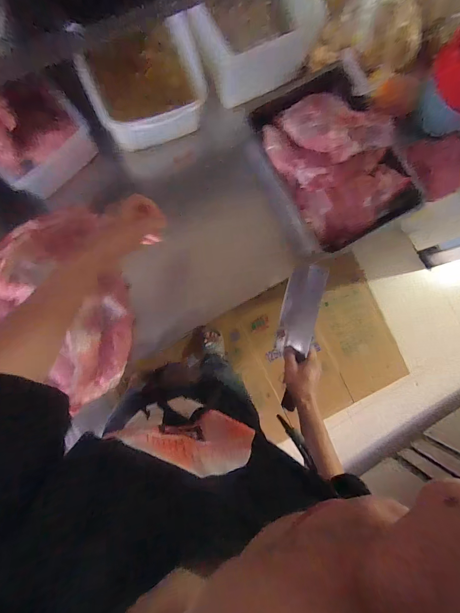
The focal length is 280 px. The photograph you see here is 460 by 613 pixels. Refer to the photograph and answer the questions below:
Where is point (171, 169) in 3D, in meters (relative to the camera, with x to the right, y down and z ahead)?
(-0.135, -0.318, 0.657)

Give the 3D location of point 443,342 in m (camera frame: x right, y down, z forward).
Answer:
(1.155, 0.194, 1.530)

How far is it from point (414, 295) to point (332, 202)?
50.32 inches

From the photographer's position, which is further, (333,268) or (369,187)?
(333,268)

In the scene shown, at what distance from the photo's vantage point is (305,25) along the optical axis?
1.881 ft

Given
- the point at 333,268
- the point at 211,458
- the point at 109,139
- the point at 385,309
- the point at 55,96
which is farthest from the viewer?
the point at 385,309

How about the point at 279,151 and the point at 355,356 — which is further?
the point at 355,356

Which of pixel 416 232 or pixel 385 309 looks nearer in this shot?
pixel 416 232

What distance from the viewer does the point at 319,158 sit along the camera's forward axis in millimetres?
574

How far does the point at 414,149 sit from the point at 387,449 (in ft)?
4.119

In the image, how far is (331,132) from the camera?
0.565m

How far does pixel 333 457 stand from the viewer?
1.550 feet

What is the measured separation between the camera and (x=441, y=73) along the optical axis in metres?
0.607

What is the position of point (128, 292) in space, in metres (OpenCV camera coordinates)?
(-0.229, -0.032, 0.636)

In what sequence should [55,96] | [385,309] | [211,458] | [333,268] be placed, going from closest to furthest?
[211,458] < [55,96] < [333,268] < [385,309]

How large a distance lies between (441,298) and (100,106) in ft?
5.569

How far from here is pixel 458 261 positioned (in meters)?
1.333

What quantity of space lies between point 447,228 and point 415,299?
445 mm

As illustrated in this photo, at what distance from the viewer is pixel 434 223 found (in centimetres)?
131.4

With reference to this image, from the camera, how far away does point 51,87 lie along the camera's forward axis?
1.705 feet

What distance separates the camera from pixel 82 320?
1.884ft

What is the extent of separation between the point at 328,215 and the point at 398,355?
3.603 ft

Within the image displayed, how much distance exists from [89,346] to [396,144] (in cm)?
88.2
